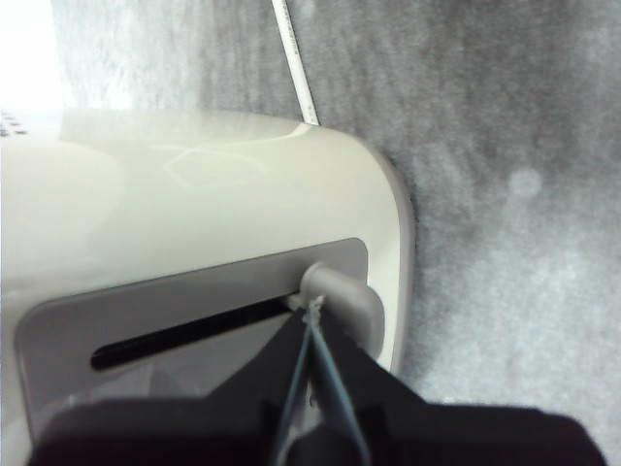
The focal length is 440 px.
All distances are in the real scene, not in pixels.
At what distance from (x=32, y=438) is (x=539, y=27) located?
0.618 feet

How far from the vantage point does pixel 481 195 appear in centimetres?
17.3

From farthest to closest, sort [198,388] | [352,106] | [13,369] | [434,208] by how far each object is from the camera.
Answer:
1. [352,106]
2. [434,208]
3. [198,388]
4. [13,369]

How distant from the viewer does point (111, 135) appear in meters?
0.139

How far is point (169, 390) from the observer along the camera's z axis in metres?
0.120

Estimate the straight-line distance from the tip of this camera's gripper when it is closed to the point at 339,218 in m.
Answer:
0.037

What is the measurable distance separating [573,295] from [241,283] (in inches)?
4.50

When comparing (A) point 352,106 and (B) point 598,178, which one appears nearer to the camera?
(B) point 598,178

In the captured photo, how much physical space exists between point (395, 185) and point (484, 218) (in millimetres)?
37

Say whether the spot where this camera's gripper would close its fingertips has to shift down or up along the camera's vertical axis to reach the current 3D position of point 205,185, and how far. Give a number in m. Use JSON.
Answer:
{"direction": "up", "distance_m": 0.040}

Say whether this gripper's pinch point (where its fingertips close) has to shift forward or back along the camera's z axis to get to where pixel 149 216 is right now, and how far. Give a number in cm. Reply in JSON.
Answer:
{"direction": "back", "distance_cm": 1.8}

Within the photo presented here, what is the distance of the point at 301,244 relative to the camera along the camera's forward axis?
142mm

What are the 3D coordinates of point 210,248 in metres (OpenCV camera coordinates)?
(-0.030, 0.005, 0.123)

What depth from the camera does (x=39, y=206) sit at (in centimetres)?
10.2

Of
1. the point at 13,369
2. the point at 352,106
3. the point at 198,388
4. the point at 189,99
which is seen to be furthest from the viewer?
the point at 189,99

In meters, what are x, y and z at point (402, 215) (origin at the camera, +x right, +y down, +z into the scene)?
(0.034, -0.007, 0.175)

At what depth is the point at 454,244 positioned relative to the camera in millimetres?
186

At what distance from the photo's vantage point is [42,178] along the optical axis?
0.107 meters

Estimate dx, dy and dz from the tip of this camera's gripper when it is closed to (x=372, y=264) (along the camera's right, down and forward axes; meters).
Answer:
(0.021, -0.013, 0.031)

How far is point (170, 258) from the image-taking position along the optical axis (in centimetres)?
11.6

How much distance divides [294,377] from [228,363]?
4.7 centimetres

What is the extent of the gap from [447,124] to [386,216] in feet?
0.157

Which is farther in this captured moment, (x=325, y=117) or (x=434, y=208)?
(x=325, y=117)

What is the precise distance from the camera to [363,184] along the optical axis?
0.549 ft

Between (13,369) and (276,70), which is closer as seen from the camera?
(13,369)

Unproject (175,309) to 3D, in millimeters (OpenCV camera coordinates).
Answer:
(-38, 21, 116)

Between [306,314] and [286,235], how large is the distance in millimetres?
29
